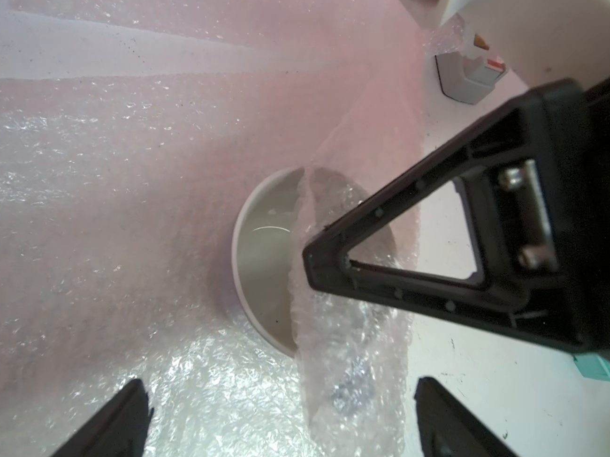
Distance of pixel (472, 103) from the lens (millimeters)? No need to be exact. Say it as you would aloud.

Three hundred fifty-eight millimetres

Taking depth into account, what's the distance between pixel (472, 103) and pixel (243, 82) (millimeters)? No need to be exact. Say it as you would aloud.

Two hundred fifty-seven millimetres

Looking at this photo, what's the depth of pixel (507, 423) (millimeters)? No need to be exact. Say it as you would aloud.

Two hundred seventy-nine millimetres

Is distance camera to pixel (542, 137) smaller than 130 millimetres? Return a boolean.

True

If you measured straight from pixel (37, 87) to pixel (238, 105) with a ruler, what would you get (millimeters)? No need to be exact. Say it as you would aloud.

One hundred thirty-two millimetres

